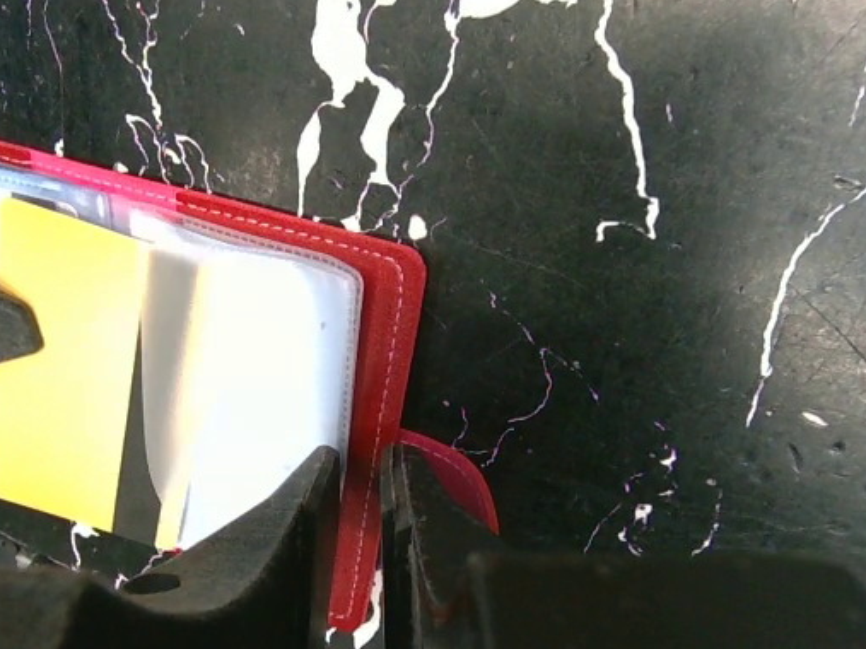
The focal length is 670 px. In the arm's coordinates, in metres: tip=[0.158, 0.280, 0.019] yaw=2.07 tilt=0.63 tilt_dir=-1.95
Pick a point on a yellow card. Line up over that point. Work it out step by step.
Yellow card: at (58, 410)
Where the gripper would land: (363, 453)
Gap right in the image: about -0.080 m
Gap up in the image: about -0.001 m
Image right, in the arm's axes = (cos(yaw), sin(yaw)) = (cos(2.07), sin(2.07)) = (-0.479, 0.878)
Image up, in the arm's axes = (-sin(yaw), cos(yaw)) = (-0.878, -0.479)
Move = gap right * image right + gap up * image up = -0.080 * (-0.479, 0.878) + (-0.001) * (-0.878, -0.479) = (0.039, -0.070) m
Goal = tip + move = (0.158, 0.280) + (0.039, -0.070) = (0.197, 0.210) m
Length of the move = sqrt(0.039^2 + (-0.070)^2) = 0.080 m
Lined up already (within 0.02 m)? 0.080 >= 0.02, so no
